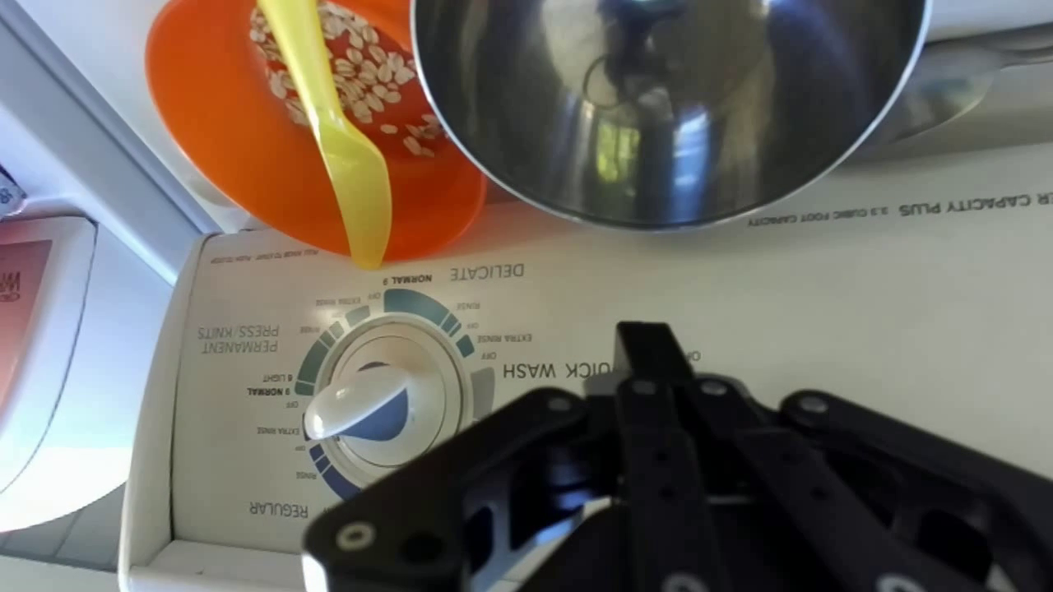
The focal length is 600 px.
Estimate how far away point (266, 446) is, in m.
0.266
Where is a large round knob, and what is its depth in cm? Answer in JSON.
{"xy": [362, 402], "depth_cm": 21.7}
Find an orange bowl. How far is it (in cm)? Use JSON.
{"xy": [221, 157], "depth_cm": 23.7}
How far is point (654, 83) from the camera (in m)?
0.175
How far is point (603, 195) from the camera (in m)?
0.194
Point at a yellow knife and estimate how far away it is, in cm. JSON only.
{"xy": [354, 181], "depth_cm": 21.6}
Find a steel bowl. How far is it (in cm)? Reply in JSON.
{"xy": [683, 123], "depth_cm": 17.9}
